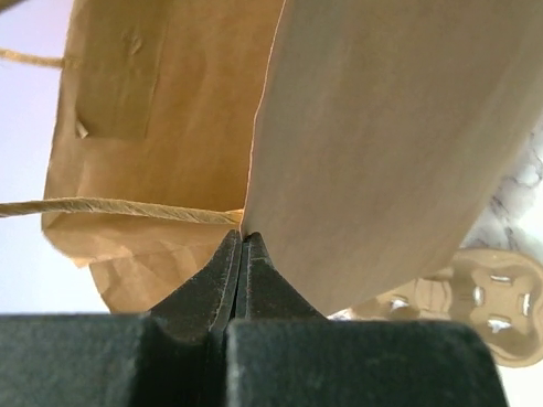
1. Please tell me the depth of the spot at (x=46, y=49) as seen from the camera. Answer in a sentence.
It's about 24.0 inches away.
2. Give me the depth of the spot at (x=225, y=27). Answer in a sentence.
The depth is 9.7 inches.
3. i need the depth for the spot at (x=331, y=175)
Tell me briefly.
Maybe 7.0 inches.
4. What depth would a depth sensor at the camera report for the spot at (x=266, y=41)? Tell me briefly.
About 10.0 inches from the camera.
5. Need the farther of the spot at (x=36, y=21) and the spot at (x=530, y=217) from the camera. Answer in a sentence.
The spot at (x=36, y=21) is the farther one.
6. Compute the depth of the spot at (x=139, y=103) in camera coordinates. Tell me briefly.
Maybe 9.4 inches.
